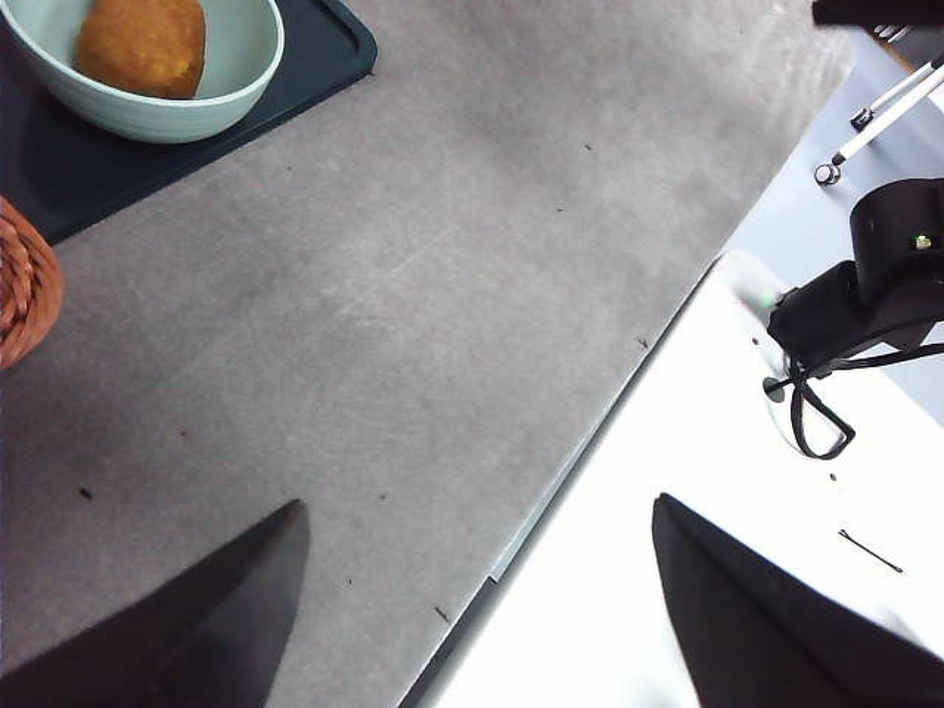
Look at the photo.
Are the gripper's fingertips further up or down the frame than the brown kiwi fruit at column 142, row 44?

The gripper's fingertips are further down in the frame.

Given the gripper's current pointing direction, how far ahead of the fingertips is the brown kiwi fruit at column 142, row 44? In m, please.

0.236 metres ahead.

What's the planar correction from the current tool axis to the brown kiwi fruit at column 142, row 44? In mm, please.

Shift 159 millimetres left and 96 millimetres up.

